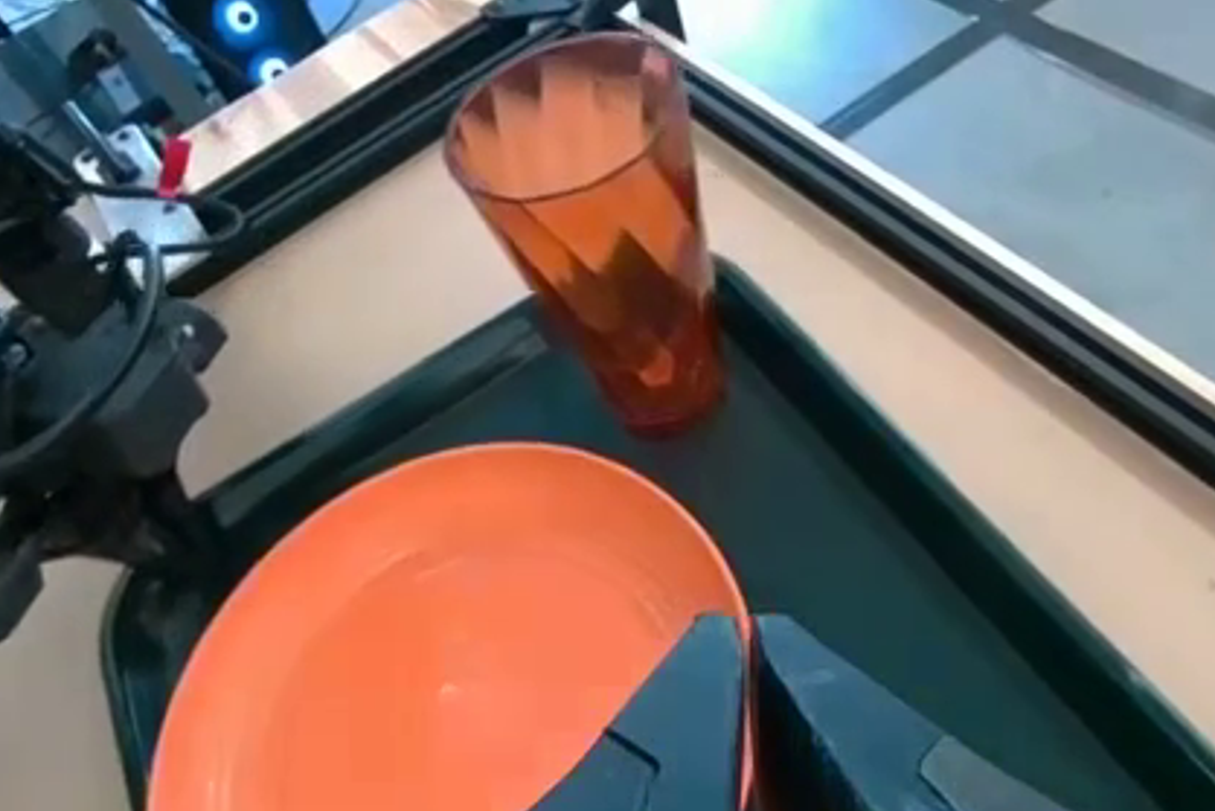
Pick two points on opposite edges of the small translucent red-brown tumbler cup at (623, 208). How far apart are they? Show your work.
Real size ≈ 15.4 cm
Edge pixels: (524, 58), (719, 354)
Size in pixels = √((719 − 524)² + (354 − 58)²) = 354 px
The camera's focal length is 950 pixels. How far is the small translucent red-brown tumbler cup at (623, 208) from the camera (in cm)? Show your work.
Depth = focal length × real size ÷ size in pixels = 950 × 15.4 ÷ 354 = 41.3 cm
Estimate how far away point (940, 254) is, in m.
0.471
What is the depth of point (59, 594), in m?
0.508
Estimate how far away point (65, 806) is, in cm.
43.7
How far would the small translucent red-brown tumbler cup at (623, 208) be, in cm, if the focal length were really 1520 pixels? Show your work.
Depth = focal length × real size ÷ size in pixels = 1520 × 15.4 ÷ 354 = 66.1 cm
